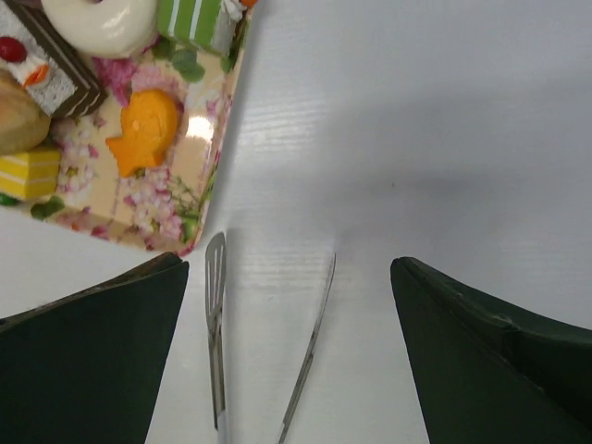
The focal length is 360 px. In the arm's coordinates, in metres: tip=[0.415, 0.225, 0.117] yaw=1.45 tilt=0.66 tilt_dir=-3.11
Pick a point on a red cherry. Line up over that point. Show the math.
Red cherry: at (13, 51)
Where the gripper would land: (307, 216)
Gap right in the image ≈ -0.157 m
Gap up in the image ≈ 0.096 m
Image right, in the arm's axes = (cos(yaw), sin(yaw)) = (cos(1.45), sin(1.45)) = (0.121, 0.993)
Image up, in the arm's axes = (-sin(yaw), cos(yaw)) = (-0.993, 0.121)
Move = gap right * image right + gap up * image up = -0.157 * (0.121, 0.993) + 0.096 * (-0.993, 0.121) = (-0.114, -0.144) m
Goal = tip + move = (0.415, 0.225) + (-0.114, -0.144) = (0.301, 0.081) m
Length of the move = sqrt((-0.114)^2 + (-0.144)^2) = 0.184 m
Lined up already (within 0.02 m)? 0.184 >= 0.02, so no
